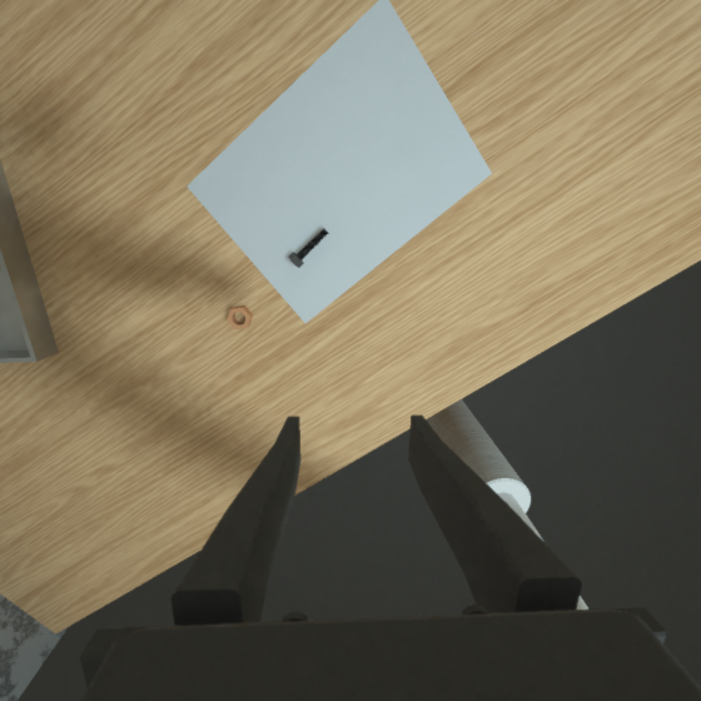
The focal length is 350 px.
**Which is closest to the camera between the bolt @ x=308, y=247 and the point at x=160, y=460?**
The bolt @ x=308, y=247 is closer to the camera.

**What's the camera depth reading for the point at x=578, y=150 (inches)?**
Estimated at 15.5 inches.

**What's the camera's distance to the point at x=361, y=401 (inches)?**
Its depth is about 19.0 inches.

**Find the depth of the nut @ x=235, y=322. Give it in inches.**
Looks like 17.1 inches.

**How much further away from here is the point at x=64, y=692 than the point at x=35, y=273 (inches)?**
50.3 inches farther.

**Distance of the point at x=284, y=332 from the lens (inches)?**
Maybe 17.7 inches.

